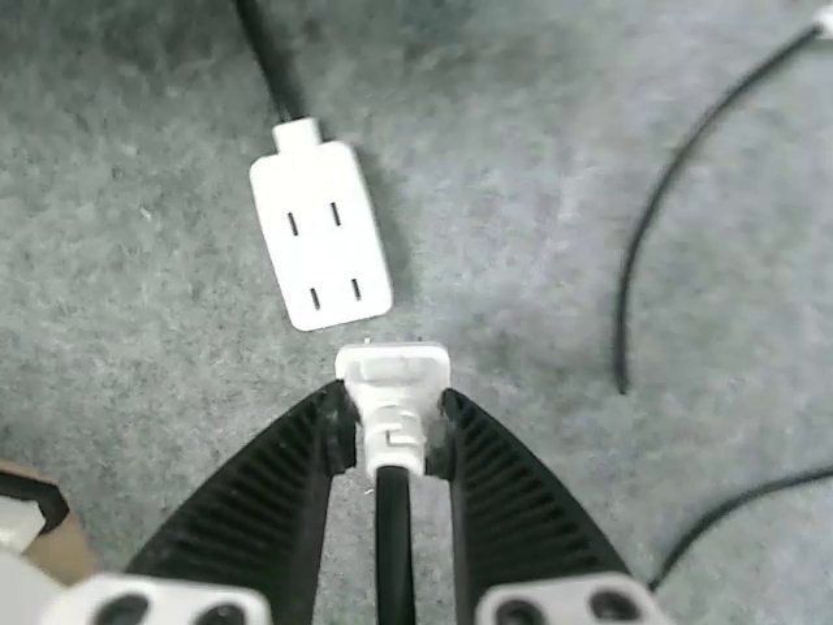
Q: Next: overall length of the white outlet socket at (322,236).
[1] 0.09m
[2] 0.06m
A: 2
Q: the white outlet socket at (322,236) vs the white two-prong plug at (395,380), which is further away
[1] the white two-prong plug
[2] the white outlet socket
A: 2
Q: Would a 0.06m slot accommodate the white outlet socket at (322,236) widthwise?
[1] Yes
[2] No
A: 1
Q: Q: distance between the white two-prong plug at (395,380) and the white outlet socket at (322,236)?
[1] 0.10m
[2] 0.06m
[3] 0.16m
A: 2
